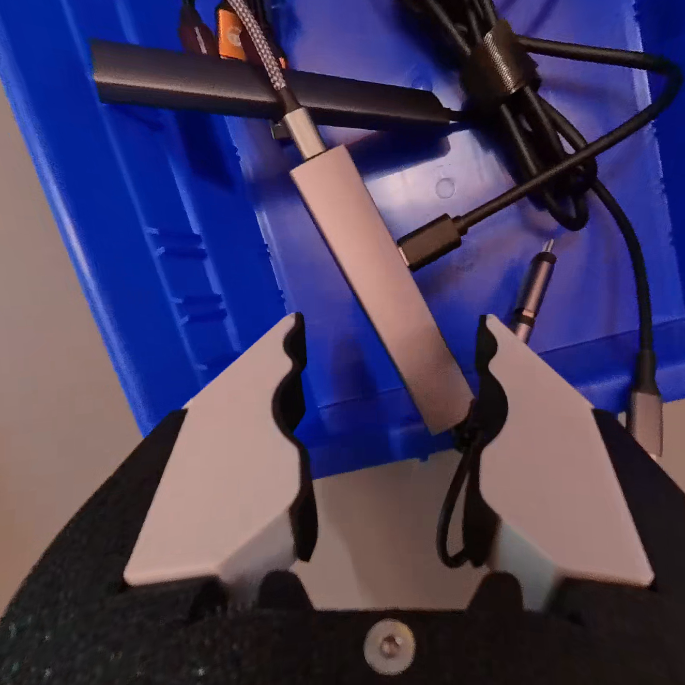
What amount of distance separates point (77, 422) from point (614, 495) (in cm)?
27.6

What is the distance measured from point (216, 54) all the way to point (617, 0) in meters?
0.16

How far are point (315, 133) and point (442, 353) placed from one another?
0.279 ft

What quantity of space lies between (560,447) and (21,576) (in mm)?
346

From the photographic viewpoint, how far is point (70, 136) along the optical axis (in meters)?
0.13

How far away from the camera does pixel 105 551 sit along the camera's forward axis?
0.07 m

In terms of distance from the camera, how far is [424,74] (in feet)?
0.61

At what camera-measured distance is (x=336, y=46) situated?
7.63 inches

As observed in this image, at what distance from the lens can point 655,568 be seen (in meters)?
0.06

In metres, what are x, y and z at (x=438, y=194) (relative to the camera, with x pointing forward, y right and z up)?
(0.193, 0.047, 0.069)

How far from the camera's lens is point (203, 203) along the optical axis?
6.98 inches

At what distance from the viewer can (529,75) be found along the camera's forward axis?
0.482ft

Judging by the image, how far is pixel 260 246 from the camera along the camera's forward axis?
8.32 inches

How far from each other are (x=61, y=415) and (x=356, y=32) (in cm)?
25.5

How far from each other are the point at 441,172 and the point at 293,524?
17.2cm

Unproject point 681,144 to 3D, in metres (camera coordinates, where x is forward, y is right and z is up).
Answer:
(0.154, 0.137, 0.079)

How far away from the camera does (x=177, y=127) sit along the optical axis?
173mm

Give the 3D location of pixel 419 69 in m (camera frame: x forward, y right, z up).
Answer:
(0.188, 0.036, 0.121)
